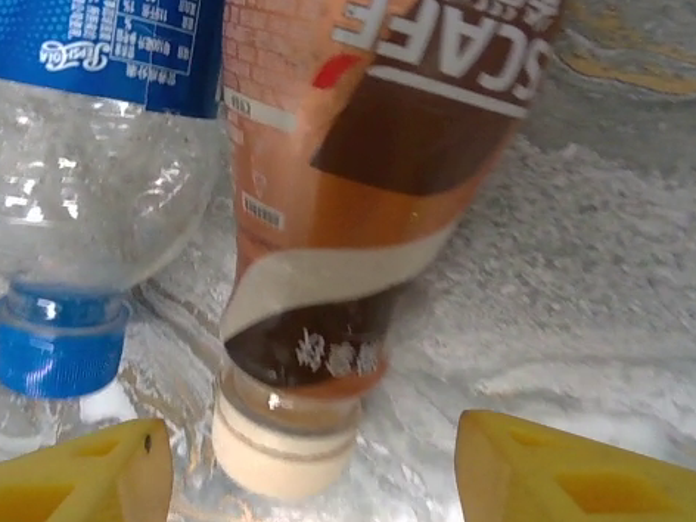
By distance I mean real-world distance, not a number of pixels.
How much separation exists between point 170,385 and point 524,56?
5.00 inches

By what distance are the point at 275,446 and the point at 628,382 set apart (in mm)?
76

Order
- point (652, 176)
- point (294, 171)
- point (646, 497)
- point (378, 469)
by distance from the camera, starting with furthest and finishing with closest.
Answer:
point (378, 469), point (652, 176), point (294, 171), point (646, 497)

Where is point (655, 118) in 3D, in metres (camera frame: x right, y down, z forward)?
(0.063, -0.029, 0.120)

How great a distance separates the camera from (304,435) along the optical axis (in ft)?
0.386

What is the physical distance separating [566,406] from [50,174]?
0.120 meters

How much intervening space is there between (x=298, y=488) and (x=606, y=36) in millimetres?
114

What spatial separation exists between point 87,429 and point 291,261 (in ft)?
0.369

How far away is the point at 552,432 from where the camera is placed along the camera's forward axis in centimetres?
8.5

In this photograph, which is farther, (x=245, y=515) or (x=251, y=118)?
(x=245, y=515)

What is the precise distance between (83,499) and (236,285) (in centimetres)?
5.7

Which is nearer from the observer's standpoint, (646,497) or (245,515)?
(646,497)

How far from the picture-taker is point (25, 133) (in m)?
0.106

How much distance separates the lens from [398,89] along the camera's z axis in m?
0.084

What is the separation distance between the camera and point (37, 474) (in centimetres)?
7.1

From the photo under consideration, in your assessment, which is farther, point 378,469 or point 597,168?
point 378,469

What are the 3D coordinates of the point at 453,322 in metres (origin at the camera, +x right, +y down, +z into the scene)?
(0.024, 0.014, 0.137)

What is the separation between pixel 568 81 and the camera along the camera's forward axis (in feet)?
0.408

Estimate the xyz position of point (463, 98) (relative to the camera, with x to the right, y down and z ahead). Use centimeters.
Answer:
(1.7, -2.5, 8.7)

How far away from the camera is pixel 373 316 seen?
0.359 ft

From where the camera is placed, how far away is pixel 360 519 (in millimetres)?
150

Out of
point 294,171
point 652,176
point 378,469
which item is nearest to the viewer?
point 294,171

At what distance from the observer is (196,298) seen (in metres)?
0.157
